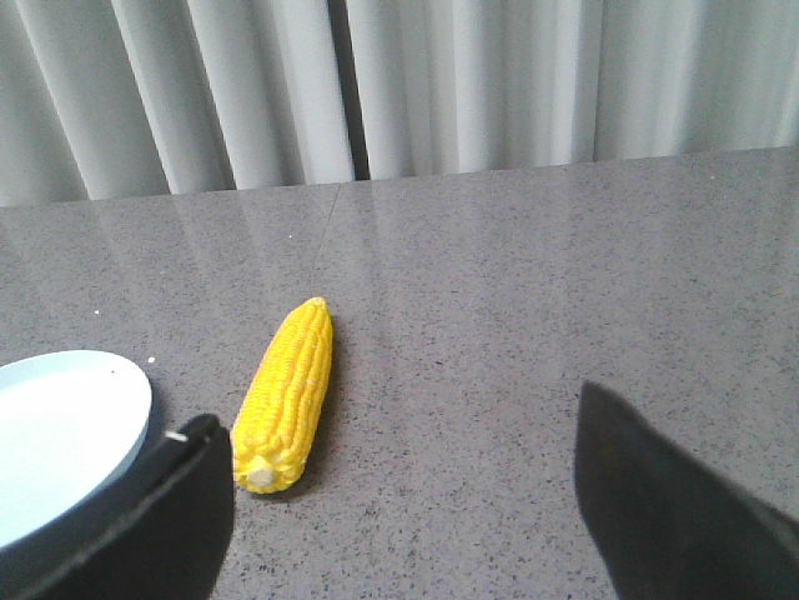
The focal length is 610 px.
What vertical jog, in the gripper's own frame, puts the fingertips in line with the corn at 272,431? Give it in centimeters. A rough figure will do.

down 13

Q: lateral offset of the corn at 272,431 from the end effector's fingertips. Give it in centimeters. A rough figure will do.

left 7

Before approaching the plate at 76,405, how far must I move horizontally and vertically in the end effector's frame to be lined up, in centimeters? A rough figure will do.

left 24, down 17

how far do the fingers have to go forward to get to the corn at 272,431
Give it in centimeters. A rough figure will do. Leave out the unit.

20

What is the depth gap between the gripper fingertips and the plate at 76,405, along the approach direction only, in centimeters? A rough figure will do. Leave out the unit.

29

